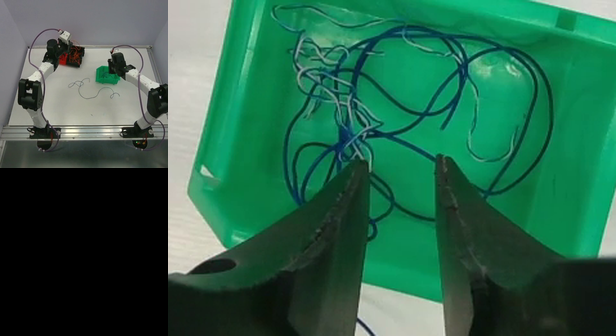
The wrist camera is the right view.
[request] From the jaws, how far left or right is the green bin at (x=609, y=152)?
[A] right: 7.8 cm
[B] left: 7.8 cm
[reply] [A]
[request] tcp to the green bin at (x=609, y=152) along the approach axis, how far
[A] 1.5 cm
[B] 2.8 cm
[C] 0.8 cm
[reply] [B]
